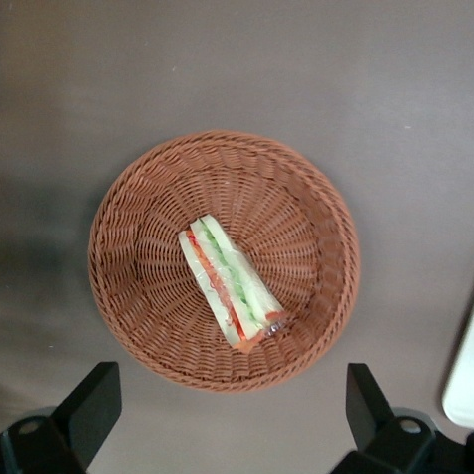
1. right or left: where does the sandwich have to go to get to the basket @ (139, 214)?
Left
2. moving the gripper 500mm forward: do the fingertips end up short of the basket @ (139, 214)?
No
3. To steer the gripper away from the basket @ (139, 214), which vertical direction in the image is correct?
Down
